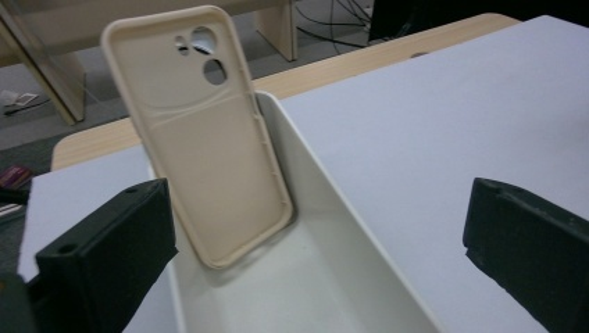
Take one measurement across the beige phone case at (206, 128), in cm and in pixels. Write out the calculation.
True size ≈ 8.3 cm
Edges: (147, 153), (258, 108)
Size in pixels = √((258 − 147)² + (153 − 108)²) = 120 px
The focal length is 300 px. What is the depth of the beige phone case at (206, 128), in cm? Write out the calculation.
Depth = focal length × true size ÷ size in pixels = 300 × 8.3 ÷ 120 = 20.8 cm
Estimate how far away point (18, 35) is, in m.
1.222
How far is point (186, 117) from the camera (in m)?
0.201
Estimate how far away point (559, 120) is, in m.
0.339
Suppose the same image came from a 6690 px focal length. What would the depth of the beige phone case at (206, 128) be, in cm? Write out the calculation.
Depth = focal length × true size ÷ size in pixels = 6690 × 8.3 ÷ 120 = 462.7 cm
